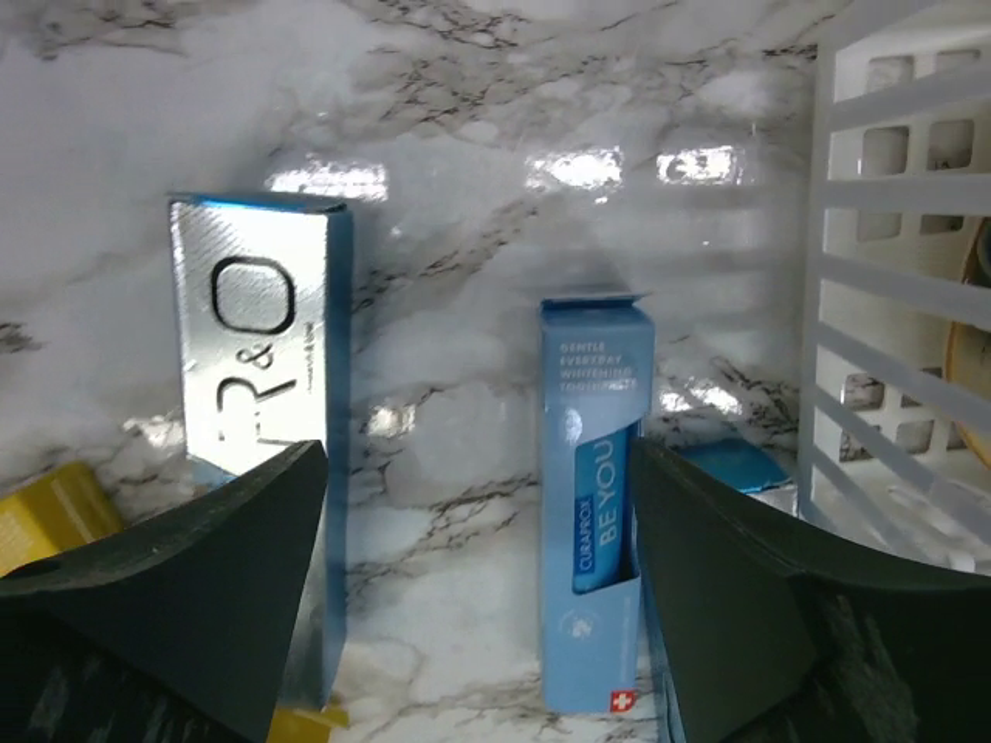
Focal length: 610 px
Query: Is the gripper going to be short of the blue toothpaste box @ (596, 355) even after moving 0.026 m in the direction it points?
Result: Yes.
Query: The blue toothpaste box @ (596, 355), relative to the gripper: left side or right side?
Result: right
